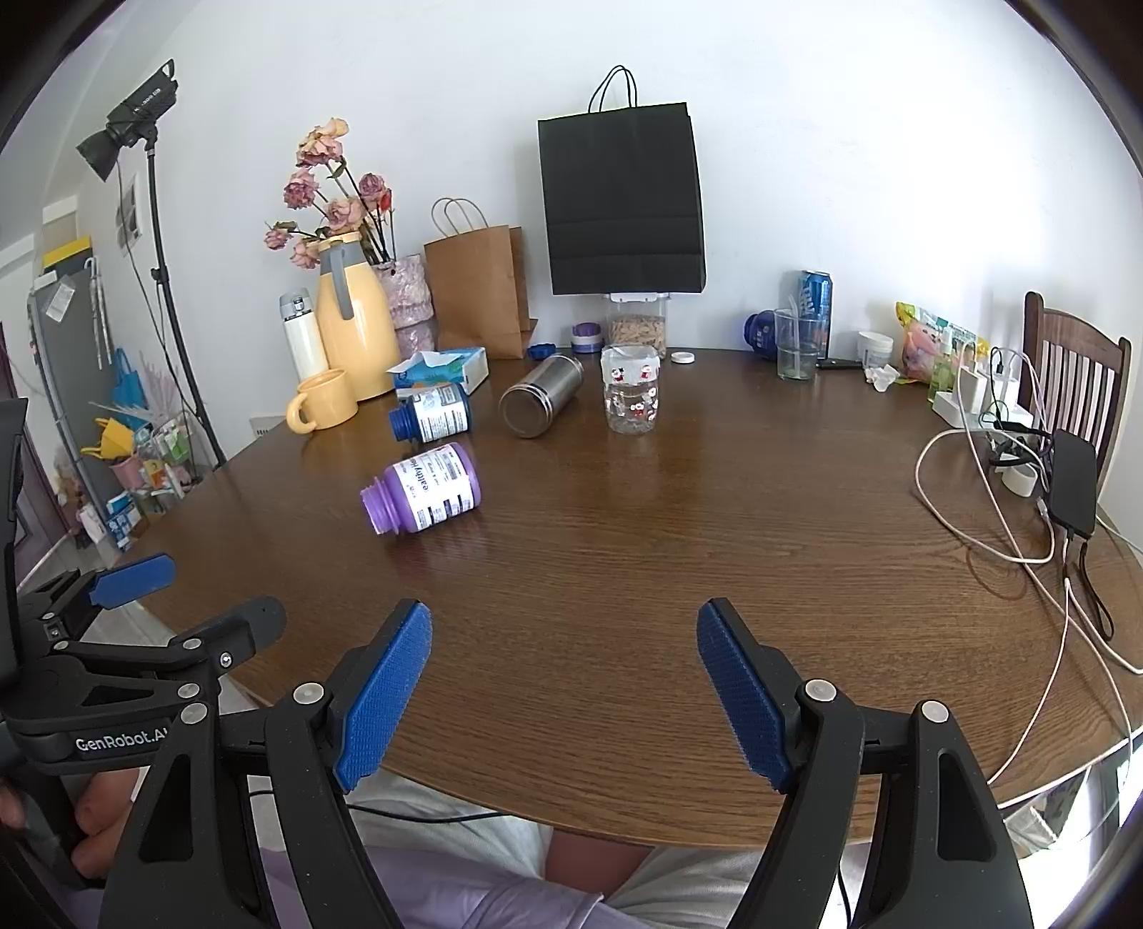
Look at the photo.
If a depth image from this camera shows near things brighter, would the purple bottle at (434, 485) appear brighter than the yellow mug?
yes

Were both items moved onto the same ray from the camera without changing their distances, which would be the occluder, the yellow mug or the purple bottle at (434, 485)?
the purple bottle

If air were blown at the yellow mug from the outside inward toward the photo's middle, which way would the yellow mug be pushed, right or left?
right

